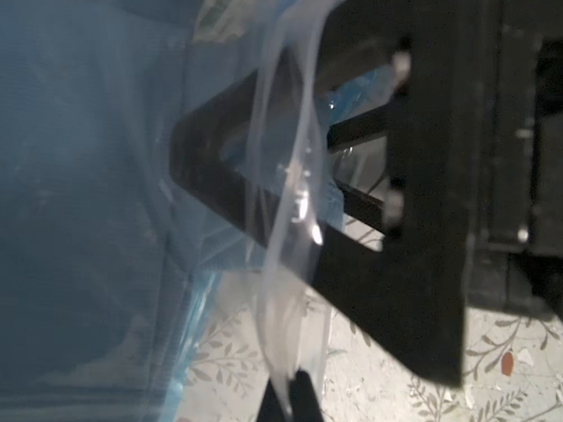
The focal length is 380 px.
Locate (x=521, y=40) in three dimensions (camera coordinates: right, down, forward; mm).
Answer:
(35, -24, 53)

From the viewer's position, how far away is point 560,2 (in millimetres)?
52

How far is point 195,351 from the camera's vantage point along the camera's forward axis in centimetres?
17.0

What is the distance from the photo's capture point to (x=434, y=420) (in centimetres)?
18.9

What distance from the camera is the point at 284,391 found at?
0.287 ft

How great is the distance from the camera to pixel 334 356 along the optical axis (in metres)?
0.181

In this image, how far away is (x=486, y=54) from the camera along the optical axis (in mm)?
54

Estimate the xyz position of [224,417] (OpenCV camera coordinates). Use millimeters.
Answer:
(-25, 83, 171)

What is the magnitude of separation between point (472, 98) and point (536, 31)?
0.51 inches

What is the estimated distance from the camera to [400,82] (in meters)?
0.064

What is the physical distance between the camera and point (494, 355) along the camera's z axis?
0.642 feet

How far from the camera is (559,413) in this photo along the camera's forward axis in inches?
7.87

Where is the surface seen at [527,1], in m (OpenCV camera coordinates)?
(0.037, -0.029, 0.053)
